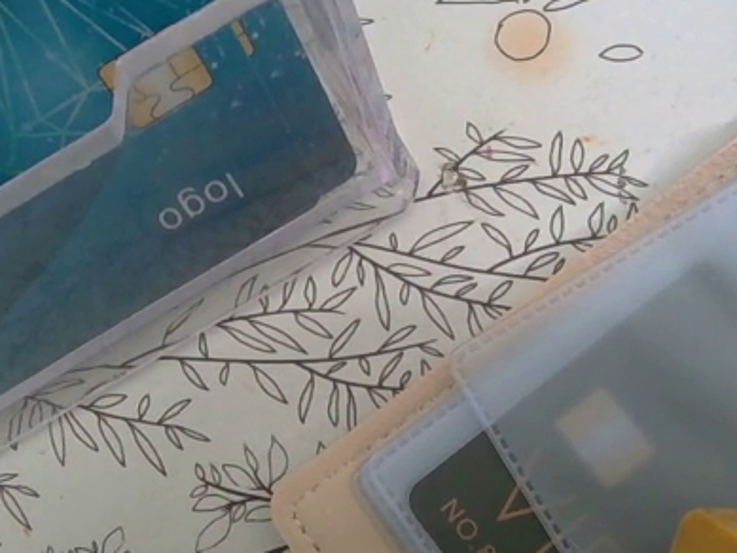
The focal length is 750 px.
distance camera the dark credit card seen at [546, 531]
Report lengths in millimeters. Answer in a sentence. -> I'd say 103 mm.
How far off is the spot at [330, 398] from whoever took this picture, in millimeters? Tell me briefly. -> Maybe 111 mm.
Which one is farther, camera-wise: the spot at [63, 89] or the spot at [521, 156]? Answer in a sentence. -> It's the spot at [521, 156].
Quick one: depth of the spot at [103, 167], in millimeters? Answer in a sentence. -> I'd estimate 87 mm.
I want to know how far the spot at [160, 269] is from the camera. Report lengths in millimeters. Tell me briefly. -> Close to 102 mm.
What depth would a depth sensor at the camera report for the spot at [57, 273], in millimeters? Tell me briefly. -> Roughly 95 mm from the viewpoint.
